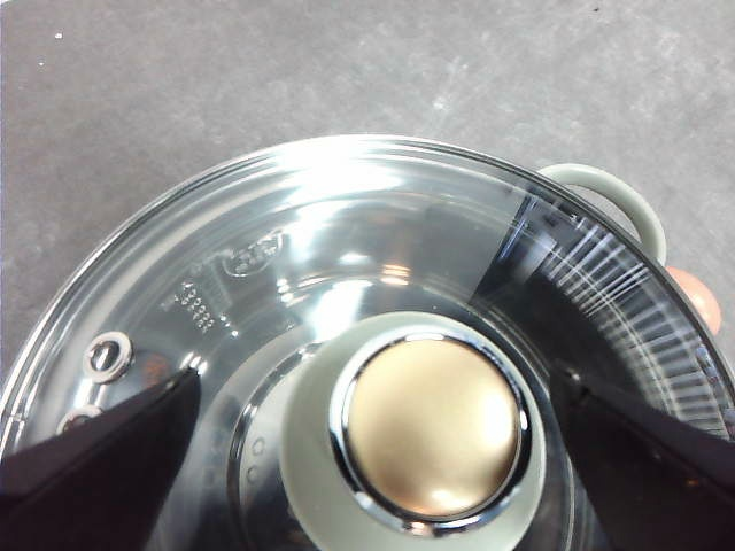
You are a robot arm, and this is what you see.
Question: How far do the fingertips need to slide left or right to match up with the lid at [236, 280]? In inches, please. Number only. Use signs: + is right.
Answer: -2.3

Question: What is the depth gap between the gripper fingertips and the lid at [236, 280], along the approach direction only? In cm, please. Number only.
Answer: 8.6

